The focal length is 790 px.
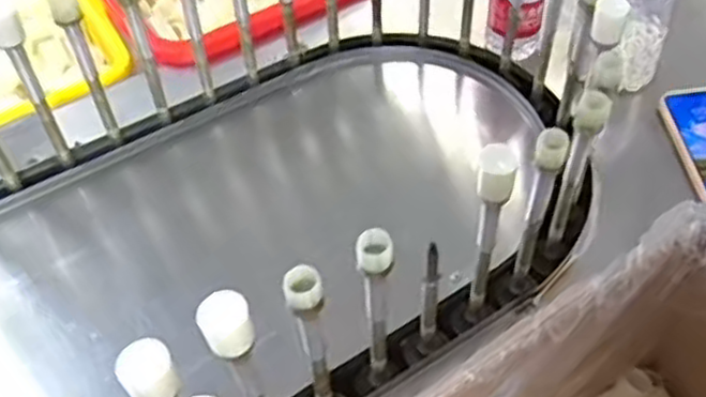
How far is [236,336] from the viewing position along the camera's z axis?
0.481 meters

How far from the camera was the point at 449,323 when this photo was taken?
700mm

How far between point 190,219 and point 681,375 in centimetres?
56.9

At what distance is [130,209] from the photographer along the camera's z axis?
0.884m

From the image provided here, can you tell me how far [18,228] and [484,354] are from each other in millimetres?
519

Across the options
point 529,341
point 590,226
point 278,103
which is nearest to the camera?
point 529,341

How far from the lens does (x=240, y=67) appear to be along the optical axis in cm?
84.4

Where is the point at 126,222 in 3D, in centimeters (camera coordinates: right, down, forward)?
(-24.6, 2.5, 89.3)

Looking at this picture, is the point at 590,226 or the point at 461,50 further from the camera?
the point at 461,50

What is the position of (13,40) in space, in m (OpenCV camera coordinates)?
(-0.279, -0.132, 0.672)

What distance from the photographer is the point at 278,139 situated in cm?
94.7

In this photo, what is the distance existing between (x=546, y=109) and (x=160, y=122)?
408 millimetres

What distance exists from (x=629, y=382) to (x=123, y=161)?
542mm

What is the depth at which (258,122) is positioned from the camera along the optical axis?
0.912 m

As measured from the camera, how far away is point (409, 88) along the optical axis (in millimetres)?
964

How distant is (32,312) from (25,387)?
2.90 inches

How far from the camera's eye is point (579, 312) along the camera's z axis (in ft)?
1.608

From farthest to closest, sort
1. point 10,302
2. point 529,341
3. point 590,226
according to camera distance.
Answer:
1. point 10,302
2. point 590,226
3. point 529,341

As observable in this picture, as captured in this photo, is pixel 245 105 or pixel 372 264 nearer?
pixel 372 264

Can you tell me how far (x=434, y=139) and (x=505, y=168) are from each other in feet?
1.620

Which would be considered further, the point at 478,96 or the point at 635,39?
the point at 478,96

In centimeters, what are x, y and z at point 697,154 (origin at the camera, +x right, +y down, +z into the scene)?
(35.4, -4.5, 77.9)

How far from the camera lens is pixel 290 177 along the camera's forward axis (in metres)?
1.001
